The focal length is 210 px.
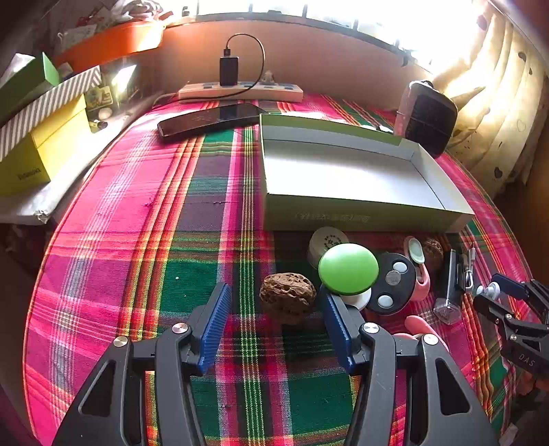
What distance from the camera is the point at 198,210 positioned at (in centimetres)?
16.4

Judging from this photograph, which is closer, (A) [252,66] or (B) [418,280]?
(B) [418,280]

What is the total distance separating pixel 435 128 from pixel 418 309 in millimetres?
320

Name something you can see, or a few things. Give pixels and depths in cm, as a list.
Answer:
- open green box (360, 209): 14.4 cm
- brown walnut (287, 297): 10.1 cm
- green-topped knob (348, 268): 10.6 cm
- plaid-covered tabletop (137, 240): 13.9 cm
- black round disc (391, 283): 11.8 cm
- pink clip (420, 274): 12.8 cm

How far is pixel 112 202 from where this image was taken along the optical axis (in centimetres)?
15.9

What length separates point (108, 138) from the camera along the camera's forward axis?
24.7 cm

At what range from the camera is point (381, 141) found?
24.6 centimetres

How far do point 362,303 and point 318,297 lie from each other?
0.096 feet

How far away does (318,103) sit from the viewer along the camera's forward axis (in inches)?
15.48

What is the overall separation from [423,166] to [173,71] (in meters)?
0.61

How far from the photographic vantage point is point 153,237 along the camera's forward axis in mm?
143

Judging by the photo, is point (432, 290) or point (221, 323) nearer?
point (221, 323)

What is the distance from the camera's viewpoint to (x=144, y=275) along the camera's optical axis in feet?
0.41

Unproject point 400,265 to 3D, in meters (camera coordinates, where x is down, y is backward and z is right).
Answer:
(0.022, -0.126, 0.087)

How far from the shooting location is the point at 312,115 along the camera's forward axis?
1.057ft

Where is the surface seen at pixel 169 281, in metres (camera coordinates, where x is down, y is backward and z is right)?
(0.032, -0.124, -0.069)

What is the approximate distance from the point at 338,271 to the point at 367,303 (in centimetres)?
3.7

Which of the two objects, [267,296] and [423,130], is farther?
[423,130]
